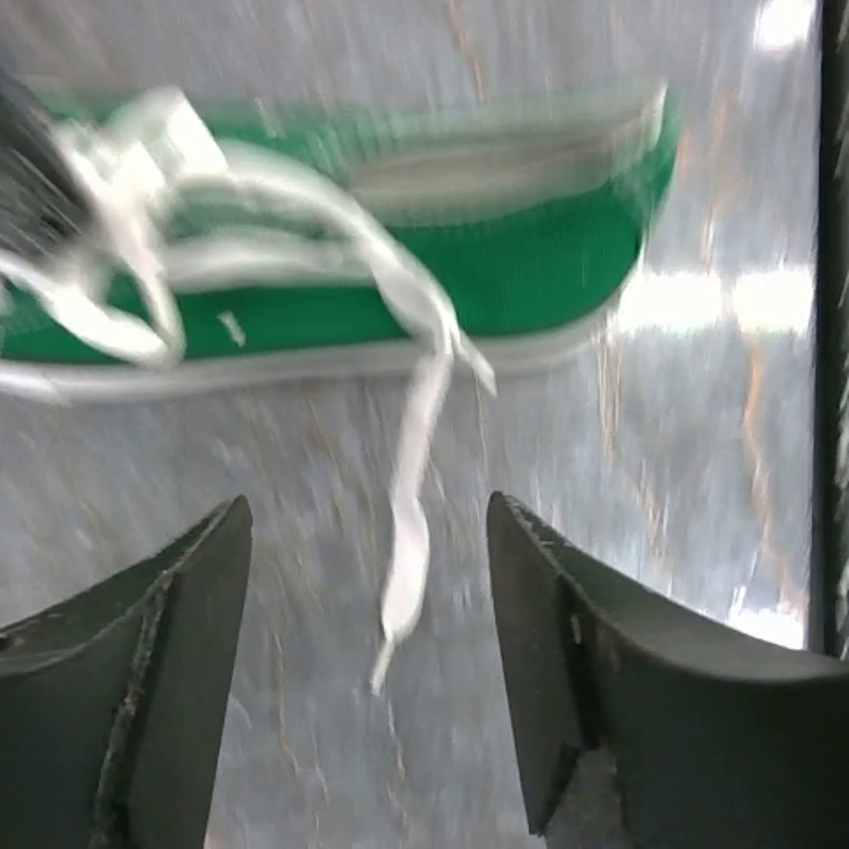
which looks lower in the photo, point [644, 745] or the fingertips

point [644, 745]

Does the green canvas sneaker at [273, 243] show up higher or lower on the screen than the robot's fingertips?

higher

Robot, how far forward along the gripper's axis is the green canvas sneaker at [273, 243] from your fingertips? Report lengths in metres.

0.065

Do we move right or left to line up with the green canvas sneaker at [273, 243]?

left

